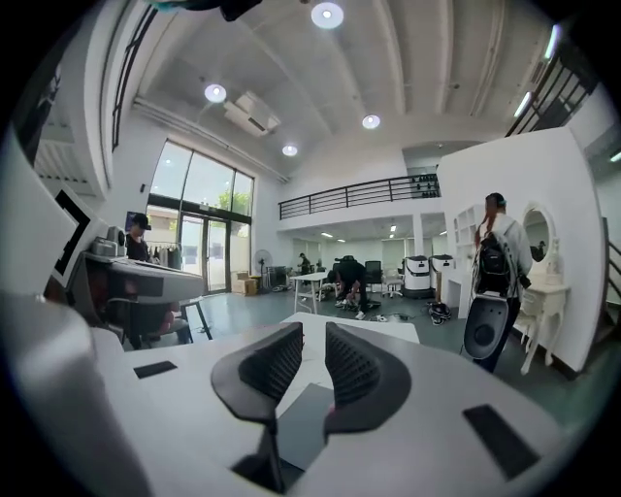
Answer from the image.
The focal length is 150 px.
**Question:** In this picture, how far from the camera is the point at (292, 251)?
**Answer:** 670 centimetres

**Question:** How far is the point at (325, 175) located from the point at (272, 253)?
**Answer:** 372 centimetres

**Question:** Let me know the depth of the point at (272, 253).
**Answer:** 563 centimetres

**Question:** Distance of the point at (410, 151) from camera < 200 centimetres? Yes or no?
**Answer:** no

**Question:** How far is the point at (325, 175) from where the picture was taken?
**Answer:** 532 centimetres

